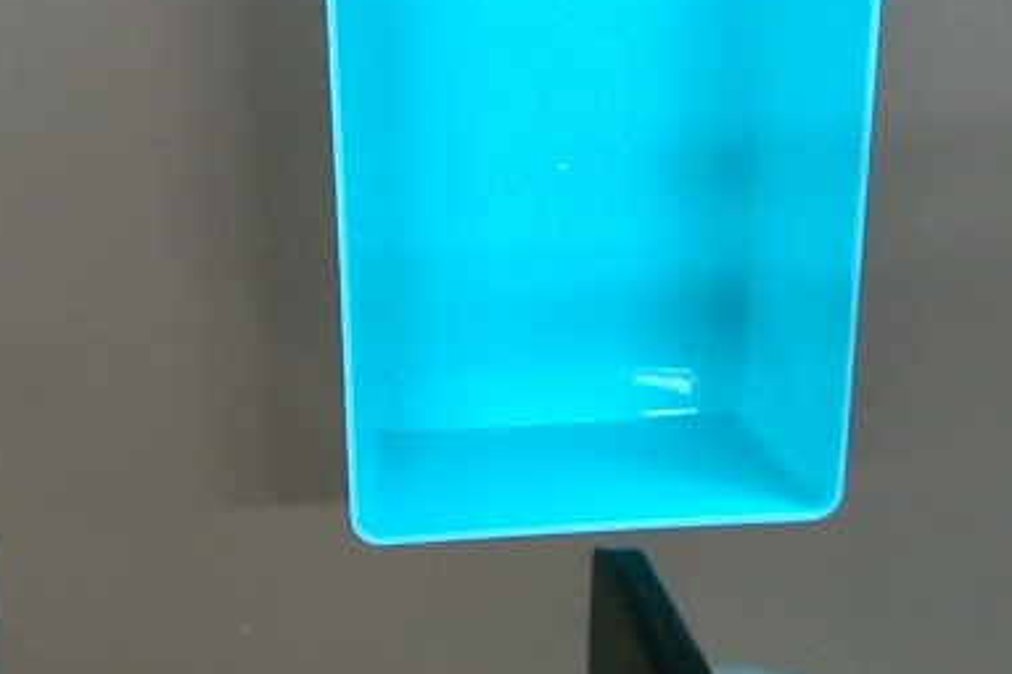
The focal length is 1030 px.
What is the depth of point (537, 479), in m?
0.518
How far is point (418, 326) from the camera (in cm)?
56.4
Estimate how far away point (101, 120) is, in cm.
53.5
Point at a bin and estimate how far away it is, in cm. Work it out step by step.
Location: (815, 170)
Opposite edges: (337, 197), (867, 180)
Span in pixels = sqrt((867 - 337)^2 + (197 - 180)^2) = 530 px
Physical span: about 25.7 cm
Distance from the camera = focal length * physical span / span in pixels = 1030 * 25.7 / 530 = 49.9 cm
